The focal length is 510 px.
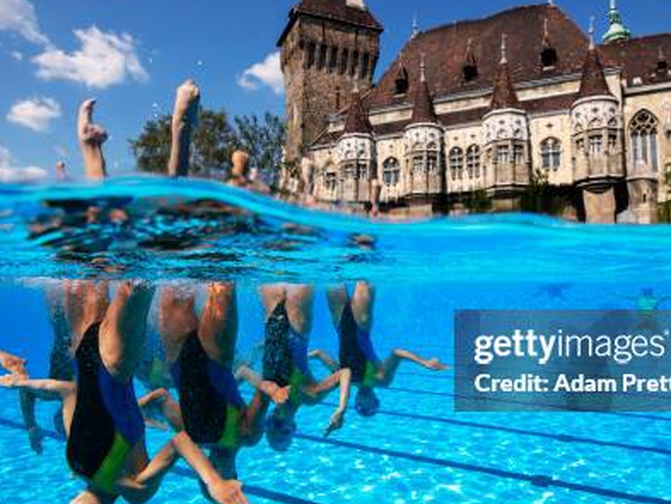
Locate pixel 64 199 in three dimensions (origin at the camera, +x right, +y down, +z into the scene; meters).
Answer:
(-3.64, -0.72, 7.01)

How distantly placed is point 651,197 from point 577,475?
97.1 feet

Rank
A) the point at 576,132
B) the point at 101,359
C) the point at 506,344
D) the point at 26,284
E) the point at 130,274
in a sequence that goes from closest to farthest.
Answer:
the point at 101,359
the point at 506,344
the point at 130,274
the point at 26,284
the point at 576,132

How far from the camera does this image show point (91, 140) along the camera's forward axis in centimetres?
527

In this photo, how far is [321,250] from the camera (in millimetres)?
10974

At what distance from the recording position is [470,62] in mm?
41299

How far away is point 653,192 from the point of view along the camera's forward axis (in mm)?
32810

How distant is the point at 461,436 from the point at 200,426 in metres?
7.82

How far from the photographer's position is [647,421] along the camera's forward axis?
13328 mm

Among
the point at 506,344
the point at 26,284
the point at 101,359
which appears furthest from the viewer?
the point at 26,284

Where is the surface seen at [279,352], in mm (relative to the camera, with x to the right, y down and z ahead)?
(-905, 1641, 8373)

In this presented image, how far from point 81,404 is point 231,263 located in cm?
731

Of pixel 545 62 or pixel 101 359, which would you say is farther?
pixel 545 62

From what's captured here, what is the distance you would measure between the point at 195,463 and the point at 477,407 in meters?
12.8

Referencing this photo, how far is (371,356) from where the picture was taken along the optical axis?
9314mm

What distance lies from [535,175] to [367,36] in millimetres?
24646

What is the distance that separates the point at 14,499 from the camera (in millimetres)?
9354

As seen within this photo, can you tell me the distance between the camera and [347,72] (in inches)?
1943

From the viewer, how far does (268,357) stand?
27.9 feet

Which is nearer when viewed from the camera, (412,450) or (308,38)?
(412,450)

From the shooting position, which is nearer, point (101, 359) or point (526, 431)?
point (101, 359)

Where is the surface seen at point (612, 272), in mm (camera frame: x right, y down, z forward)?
(8772, 639, 15619)

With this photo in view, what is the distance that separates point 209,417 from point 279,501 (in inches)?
141
